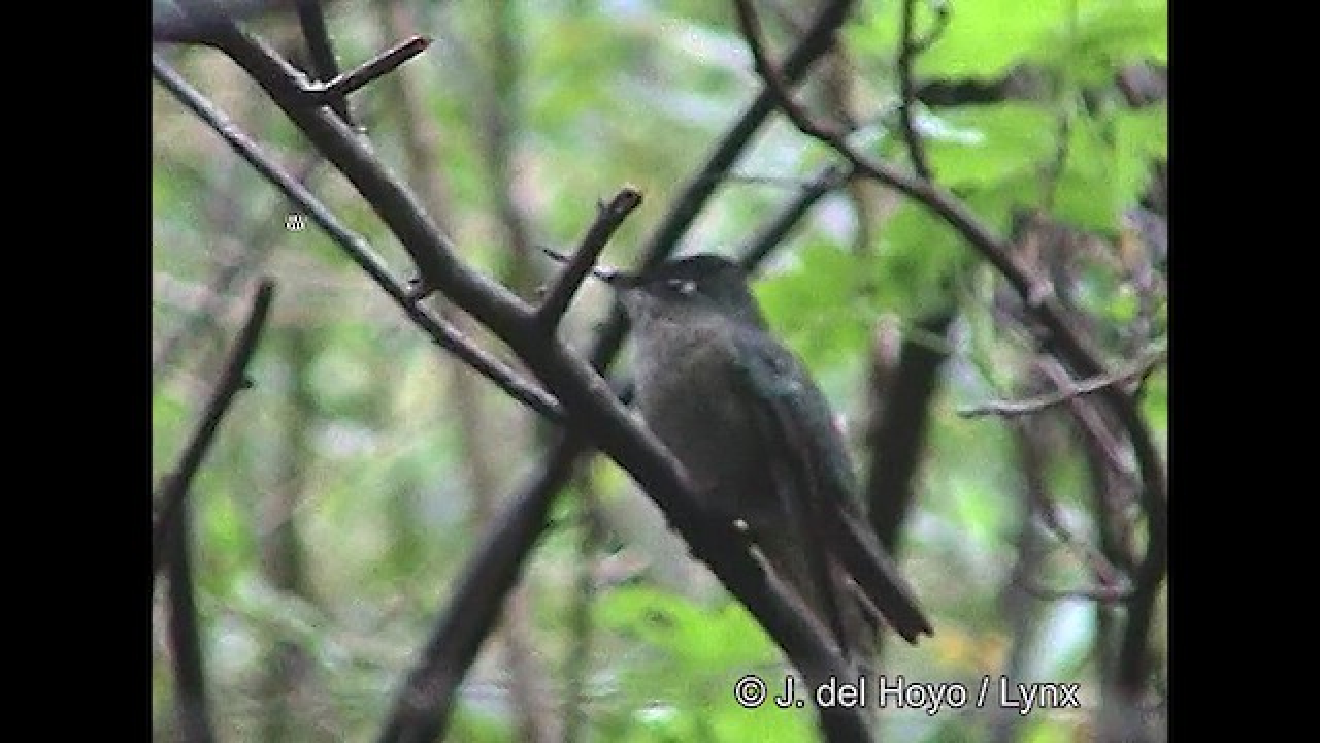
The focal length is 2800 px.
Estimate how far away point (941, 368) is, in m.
0.601
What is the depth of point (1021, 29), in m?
0.533
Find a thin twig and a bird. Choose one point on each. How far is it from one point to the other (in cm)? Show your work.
Thin twig: pixel (357, 250), depth ≈ 53.0 cm
Bird: pixel (762, 444), depth ≈ 57.9 cm
Difference across the image ≈ 8.7 cm
Depth difference = 57.9 - 53.0 = 4.9 cm
Distance = sqrt(difference across the image^2 + depth difference^2) = sqrt(8.7^2 + 4.9^2) = 10.0 cm
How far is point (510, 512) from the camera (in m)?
0.591
